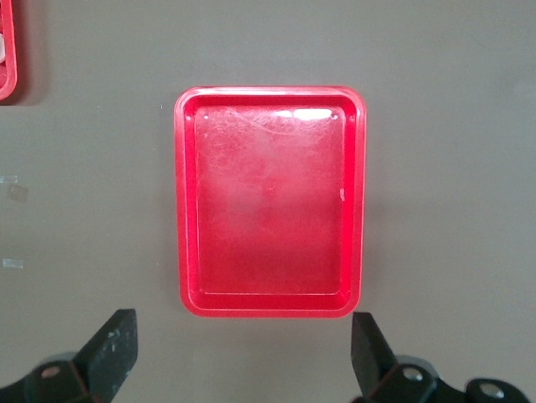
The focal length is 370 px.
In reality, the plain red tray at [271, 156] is 267 mm wide.
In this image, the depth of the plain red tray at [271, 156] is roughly 542 mm.
